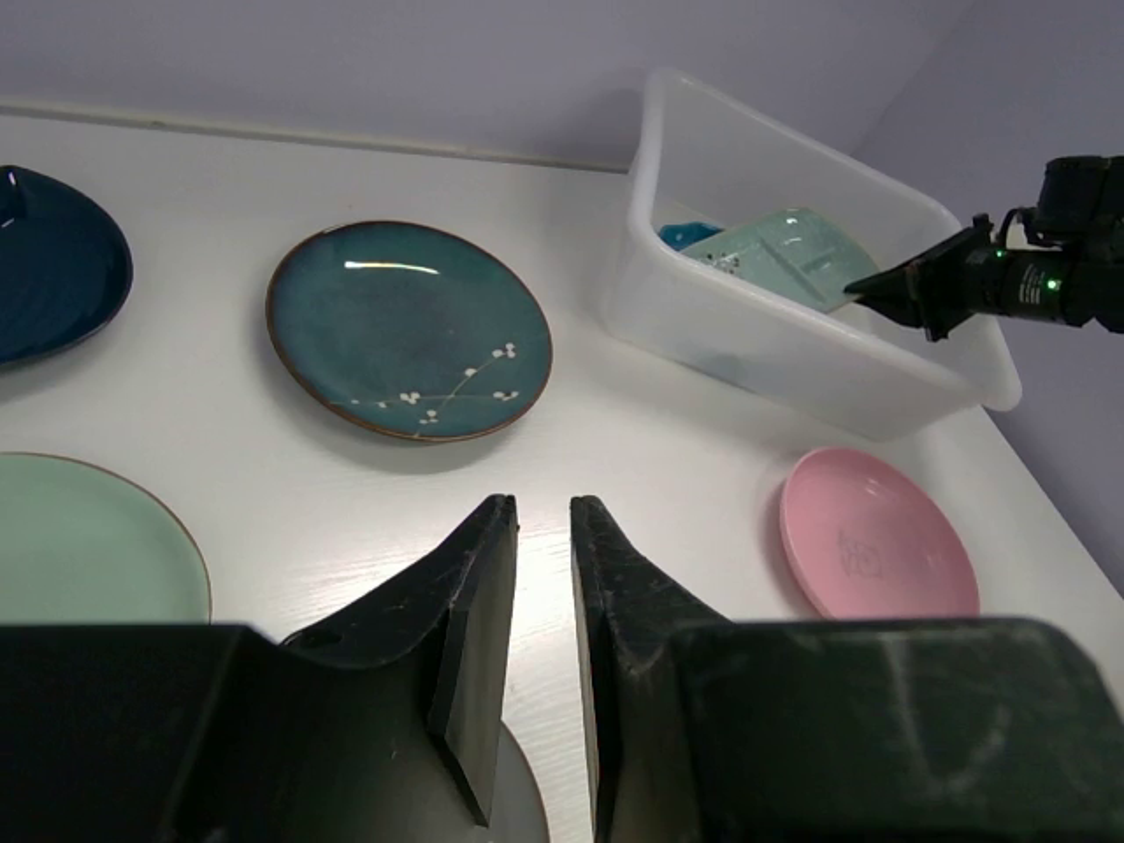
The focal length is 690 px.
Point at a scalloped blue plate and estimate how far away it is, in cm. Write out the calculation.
Position in the image: (399, 324)
Edge pixels: (267, 295), (550, 366)
Apparent size = √((550 - 267)² + (366 - 295)²) = 292 px
True size ≈ 21.0 cm
Distance = focal length · true size / apparent size = 690 · 21.0 / 292 = 49.6 cm
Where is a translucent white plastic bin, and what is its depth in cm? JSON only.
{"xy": [715, 162], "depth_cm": 73.9}
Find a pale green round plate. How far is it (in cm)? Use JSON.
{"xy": [95, 552], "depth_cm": 36.5}
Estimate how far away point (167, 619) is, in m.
0.361
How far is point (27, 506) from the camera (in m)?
0.363
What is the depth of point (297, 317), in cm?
48.4
